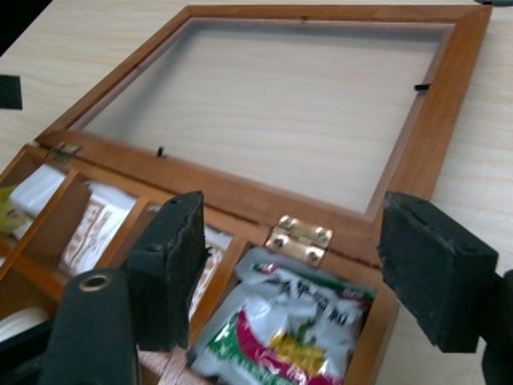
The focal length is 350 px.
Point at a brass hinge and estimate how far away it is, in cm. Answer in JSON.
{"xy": [298, 239], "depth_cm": 14.5}
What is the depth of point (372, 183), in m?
0.20
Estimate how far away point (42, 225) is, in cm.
20.1
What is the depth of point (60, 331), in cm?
5.4
